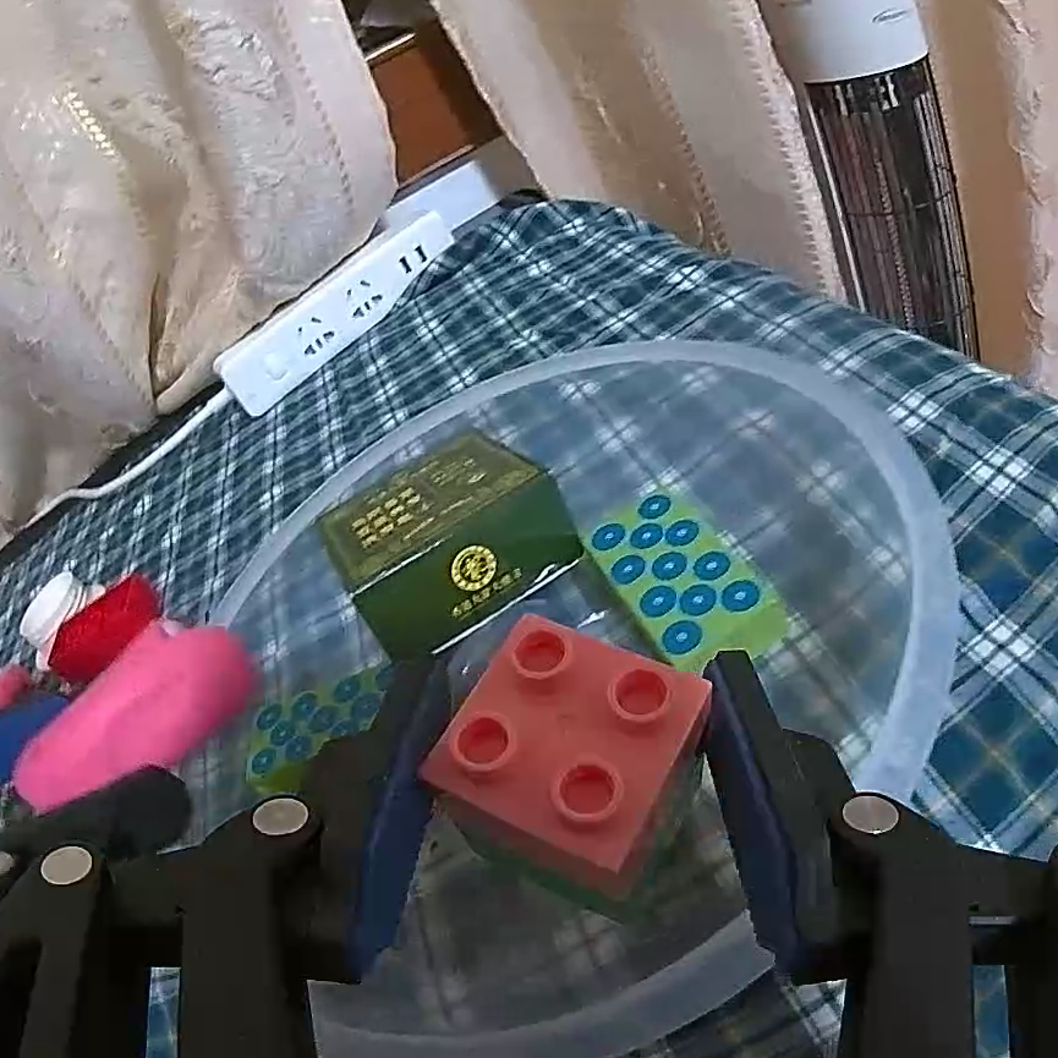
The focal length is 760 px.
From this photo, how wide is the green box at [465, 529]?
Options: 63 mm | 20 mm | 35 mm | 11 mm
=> 63 mm
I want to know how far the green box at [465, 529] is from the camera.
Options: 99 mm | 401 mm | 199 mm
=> 199 mm
